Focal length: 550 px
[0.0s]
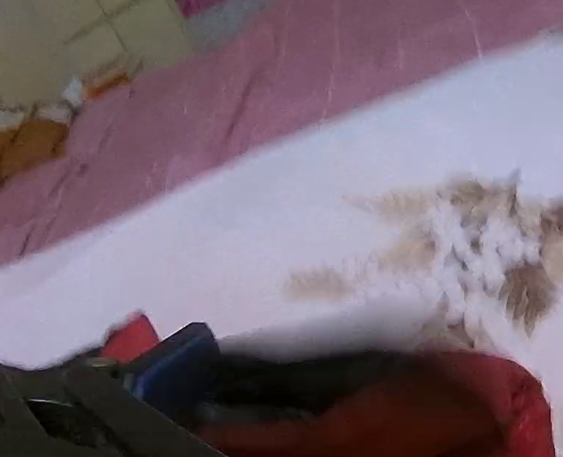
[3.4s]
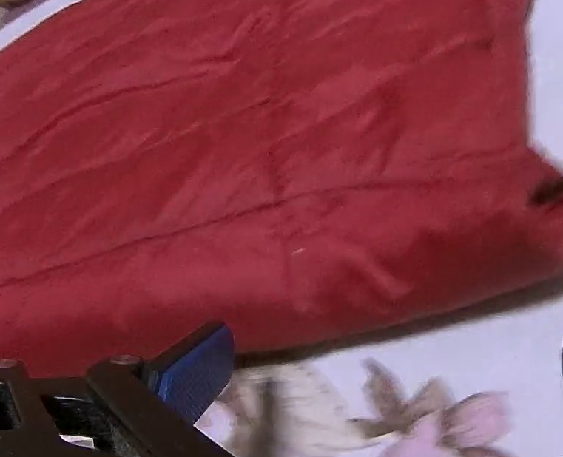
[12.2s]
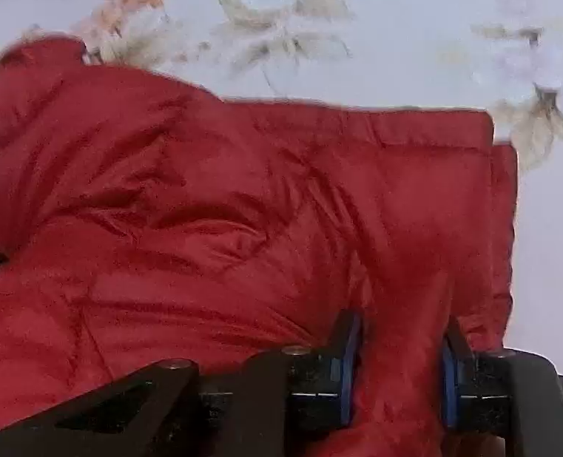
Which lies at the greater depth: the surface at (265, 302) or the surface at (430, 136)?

the surface at (430, 136)

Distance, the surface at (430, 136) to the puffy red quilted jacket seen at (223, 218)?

~71 mm

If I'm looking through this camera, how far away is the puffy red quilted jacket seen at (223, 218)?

~166 mm

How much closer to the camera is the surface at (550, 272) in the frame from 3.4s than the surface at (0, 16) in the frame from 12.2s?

401 mm

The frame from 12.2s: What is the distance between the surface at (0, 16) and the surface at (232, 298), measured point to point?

~564 mm

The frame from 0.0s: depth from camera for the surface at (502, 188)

~263 mm

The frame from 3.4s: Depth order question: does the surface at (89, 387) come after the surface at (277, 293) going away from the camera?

nope

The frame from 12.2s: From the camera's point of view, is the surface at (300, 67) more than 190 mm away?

yep

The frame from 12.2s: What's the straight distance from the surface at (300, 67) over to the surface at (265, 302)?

~179 mm

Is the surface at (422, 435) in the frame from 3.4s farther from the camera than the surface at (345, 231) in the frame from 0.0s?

nope

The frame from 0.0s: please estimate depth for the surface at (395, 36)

~1055 mm

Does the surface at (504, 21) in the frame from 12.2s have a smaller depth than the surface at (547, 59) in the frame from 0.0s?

yep

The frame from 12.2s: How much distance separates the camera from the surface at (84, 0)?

~471 mm

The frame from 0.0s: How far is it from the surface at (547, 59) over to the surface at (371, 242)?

~180 mm

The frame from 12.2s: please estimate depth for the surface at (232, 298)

~149 mm

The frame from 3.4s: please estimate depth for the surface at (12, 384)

~84 mm

